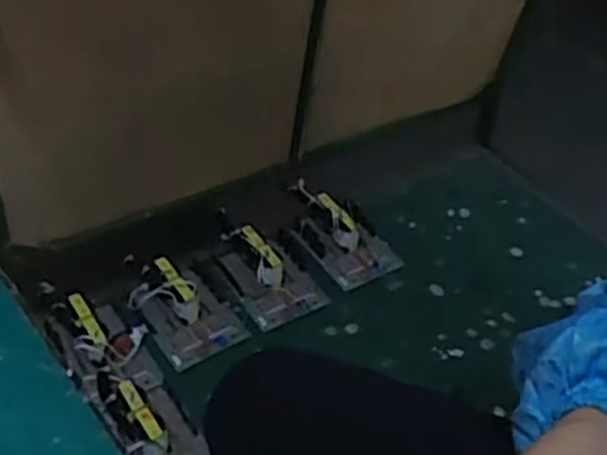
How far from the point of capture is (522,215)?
1.330 metres

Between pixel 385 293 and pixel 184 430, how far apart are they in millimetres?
359

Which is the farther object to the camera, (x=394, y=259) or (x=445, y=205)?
(x=445, y=205)

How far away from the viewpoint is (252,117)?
1.211 meters

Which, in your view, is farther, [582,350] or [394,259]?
[394,259]

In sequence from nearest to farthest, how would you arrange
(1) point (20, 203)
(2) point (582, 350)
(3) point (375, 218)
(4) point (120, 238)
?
(2) point (582, 350) → (1) point (20, 203) → (4) point (120, 238) → (3) point (375, 218)

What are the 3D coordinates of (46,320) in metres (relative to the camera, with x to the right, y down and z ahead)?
(-0.345, 0.125, 1.101)

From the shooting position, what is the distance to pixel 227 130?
4.113 ft

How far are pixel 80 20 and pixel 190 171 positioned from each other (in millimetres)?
315

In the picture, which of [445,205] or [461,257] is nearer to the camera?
[461,257]

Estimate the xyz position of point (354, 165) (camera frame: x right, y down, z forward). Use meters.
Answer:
(0.090, -0.110, 1.389)

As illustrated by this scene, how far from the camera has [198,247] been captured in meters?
1.193

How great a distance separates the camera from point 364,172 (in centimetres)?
141.0

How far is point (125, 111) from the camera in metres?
1.271

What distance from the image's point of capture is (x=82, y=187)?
1.406 metres

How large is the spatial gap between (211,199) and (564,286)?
55.5 centimetres

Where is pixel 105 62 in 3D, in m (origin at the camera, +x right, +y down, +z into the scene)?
(-0.291, -0.245, 1.196)

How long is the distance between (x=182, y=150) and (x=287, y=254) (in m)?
0.261

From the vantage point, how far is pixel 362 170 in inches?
55.37

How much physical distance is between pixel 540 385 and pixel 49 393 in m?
0.249

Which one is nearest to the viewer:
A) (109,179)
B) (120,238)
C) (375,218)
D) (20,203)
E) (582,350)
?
(582,350)

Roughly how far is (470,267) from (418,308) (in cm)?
12.8

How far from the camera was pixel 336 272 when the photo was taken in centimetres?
121.0
